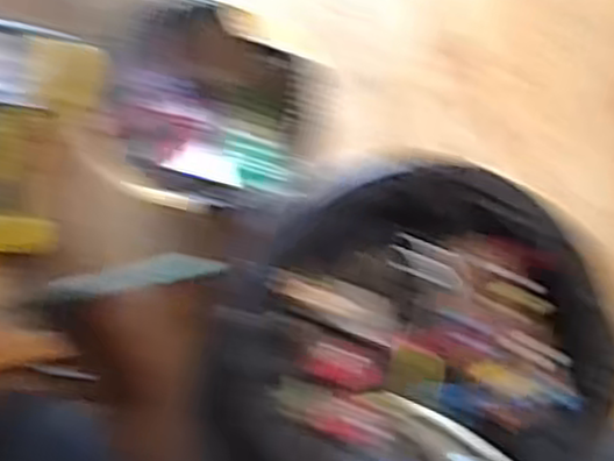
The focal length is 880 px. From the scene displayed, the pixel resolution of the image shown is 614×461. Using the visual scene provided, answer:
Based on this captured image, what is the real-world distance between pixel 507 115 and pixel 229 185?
521mm

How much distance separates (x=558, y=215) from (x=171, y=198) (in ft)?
2.066

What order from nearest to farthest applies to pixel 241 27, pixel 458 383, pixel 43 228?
1. pixel 43 228
2. pixel 458 383
3. pixel 241 27

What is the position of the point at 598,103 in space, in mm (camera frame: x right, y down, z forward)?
(424, -185, 1297)

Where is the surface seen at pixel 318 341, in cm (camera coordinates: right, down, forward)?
(0.7, 6.9, 54.5)

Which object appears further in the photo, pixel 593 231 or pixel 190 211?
pixel 593 231

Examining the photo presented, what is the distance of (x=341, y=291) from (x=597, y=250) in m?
0.802

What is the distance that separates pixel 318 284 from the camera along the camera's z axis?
22.50 inches

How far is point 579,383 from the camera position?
551mm

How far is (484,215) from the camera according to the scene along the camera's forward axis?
56.4cm

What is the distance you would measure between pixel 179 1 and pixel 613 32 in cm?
64.2

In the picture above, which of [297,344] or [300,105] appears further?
[300,105]

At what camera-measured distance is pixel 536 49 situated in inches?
51.43

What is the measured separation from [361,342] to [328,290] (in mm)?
44

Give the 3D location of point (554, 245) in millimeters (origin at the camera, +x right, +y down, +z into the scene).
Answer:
(155, 9, 553)

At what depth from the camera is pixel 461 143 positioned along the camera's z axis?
1330mm

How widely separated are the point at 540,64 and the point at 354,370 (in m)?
0.888

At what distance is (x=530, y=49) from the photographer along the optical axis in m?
1.308

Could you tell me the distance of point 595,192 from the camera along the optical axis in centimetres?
129.1

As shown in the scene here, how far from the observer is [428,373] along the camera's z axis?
54.2cm

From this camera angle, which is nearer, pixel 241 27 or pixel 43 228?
pixel 43 228

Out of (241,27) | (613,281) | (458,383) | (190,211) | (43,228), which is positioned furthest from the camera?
(613,281)

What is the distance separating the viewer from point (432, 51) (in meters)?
1.334
